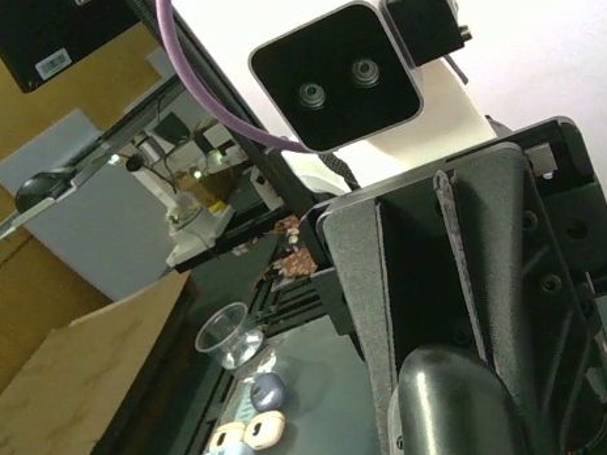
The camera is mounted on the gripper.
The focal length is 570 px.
Which of the spot at (47, 395) and the spot at (230, 447) is at the front, depth-wise? Tell me briefly.

Should be the spot at (230, 447).

How much distance separates the camera from the spot at (38, 118)? Tell me briefly.

Close to 137.3 in.

What's the distance from my viewpoint to the spot at (352, 392)? Tell me briefly.

Close to 27.1 in.

Which is nearer to us in this shot, the spot at (283, 436) or the spot at (531, 426)? Tell me briefly.

Closer: the spot at (531, 426)

How far into the scene is the spot at (90, 386), counting from the camera? Tell me briefly.

Roughly 102.7 in from the viewpoint.

